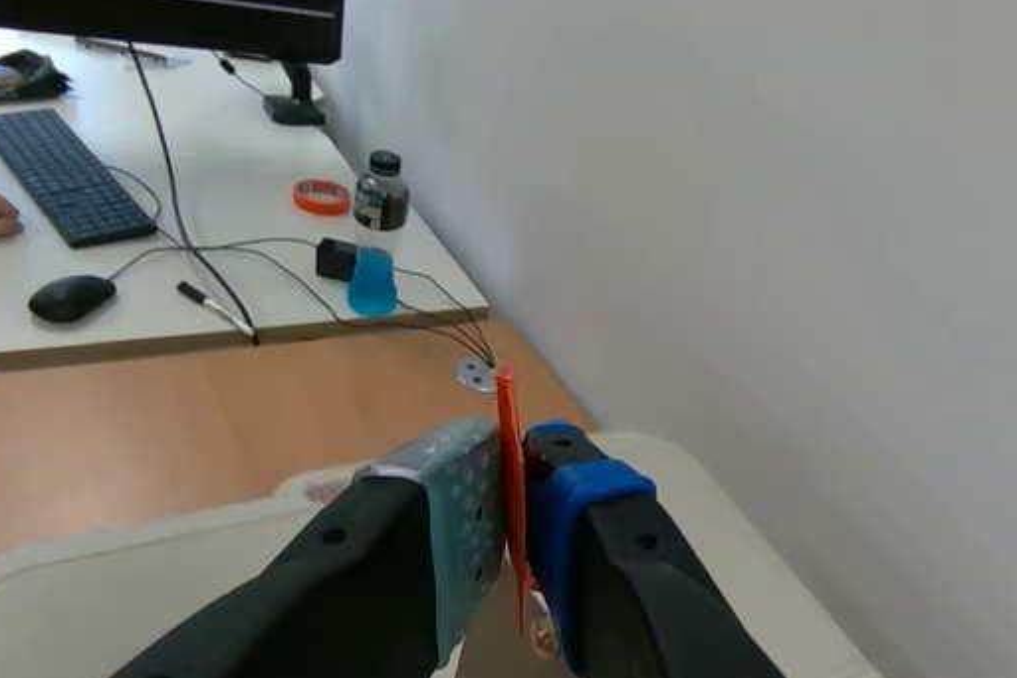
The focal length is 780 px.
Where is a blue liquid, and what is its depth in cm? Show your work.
Position in the image: (371, 288)
Edges: (371, 248), (371, 314)
Size in the image = 314 − 248 = 66 px
True size ≈ 9.0 cm
Distance = focal length × true size ÷ size in the image = 780 × 9.0 ÷ 66 = 106.4 cm
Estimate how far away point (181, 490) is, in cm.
78.9
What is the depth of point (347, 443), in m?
0.90
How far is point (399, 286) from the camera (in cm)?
114.6
